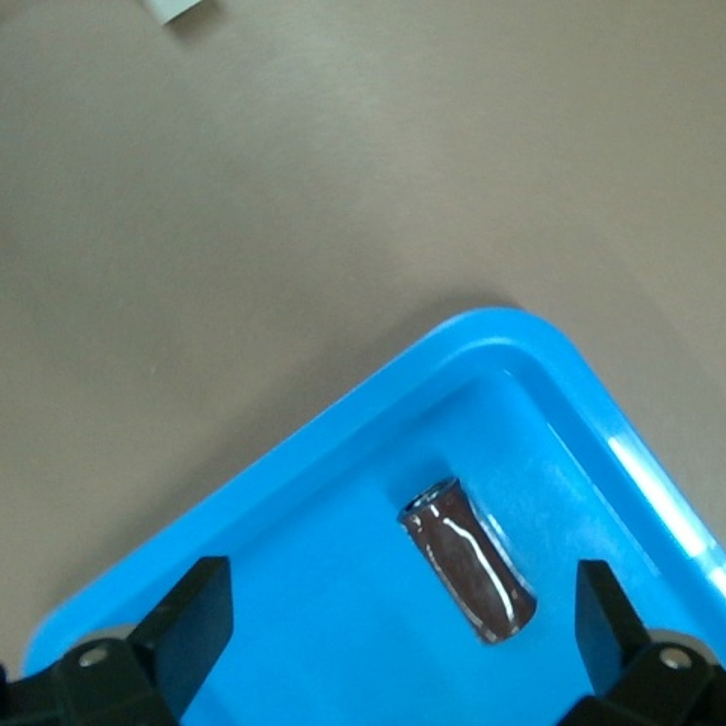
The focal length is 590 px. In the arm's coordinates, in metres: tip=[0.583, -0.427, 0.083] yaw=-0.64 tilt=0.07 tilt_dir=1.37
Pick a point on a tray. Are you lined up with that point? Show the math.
Tray: pixel (301, 607)
Going straight down, the gripper lands at: (419, 525)
Error right in the image ~ -0.054 m
Error up in the image ~ -0.044 m
Image right, in the arm's axes = (cos(yaw), sin(yaw)) = (cos(-0.64), sin(-0.64)) = (0.802, -0.597)
Image up, in the arm's axes = (-sin(yaw), cos(yaw)) = (0.597, 0.802)
Move = error right * image right + error up * image up = -0.054 * (0.802, -0.597) + (-0.044) * (0.597, 0.802) = (-0.070, -0.003) m
New position = tip + move = (0.583, -0.427) + (-0.070, -0.003) = (0.513, -0.430) m
Distance to move = sqrt((-0.070)**2 + (-0.003)**2) = 0.070 m
Lined up (within 0.02 m)? 0.070 >= 0.02, so no
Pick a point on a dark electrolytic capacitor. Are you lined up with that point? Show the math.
Dark electrolytic capacitor: pixel (466, 558)
Going straight down, the gripper lands at: (419, 525)
Error right in the image ~ 0.018 m
Error up in the image ~ -0.013 m
Image right, in the arm's axes = (cos(yaw), sin(yaw)) = (cos(-0.64), sin(-0.64)) = (0.802, -0.597)
Image up, in the arm's axes = (-sin(yaw), cos(yaw)) = (0.597, 0.802)
Move = error right * image right + error up * image up = 0.018 * (0.802, -0.597) + (-0.013) * (0.597, 0.802) = (0.007, -0.021) m
New position = tip + move = (0.583, -0.427) + (0.007, -0.021) = (0.590, -0.448) m
Distance to move = sqrt(0.007**2 + (-0.021)**2) = 0.022 m
Lined up (within 0.02 m)? 0.022 >= 0.02, so no
